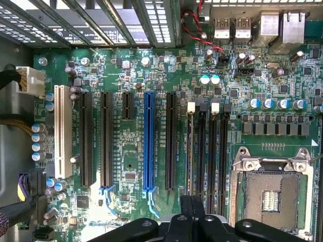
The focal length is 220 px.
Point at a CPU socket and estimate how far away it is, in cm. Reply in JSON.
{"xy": [272, 192], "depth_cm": 20.4}
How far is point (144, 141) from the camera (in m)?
0.204
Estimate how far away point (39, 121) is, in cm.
21.3
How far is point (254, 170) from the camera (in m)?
0.203
